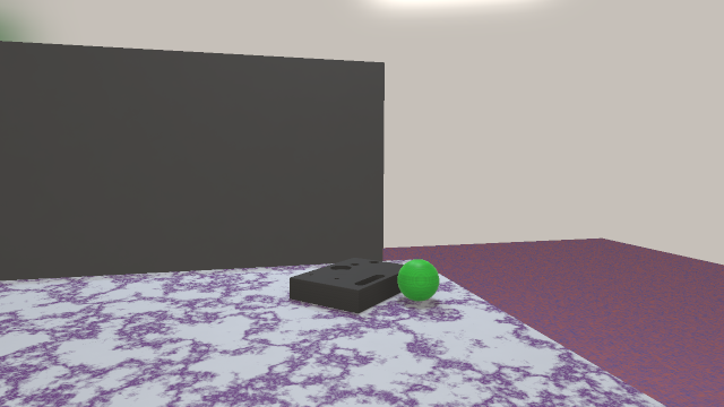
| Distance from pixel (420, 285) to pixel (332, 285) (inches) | 5.3 inches |
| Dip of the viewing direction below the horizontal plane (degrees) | 5° |
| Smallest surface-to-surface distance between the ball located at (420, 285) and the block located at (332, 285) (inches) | 0.4 inches |
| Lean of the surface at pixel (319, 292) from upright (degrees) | 0° |
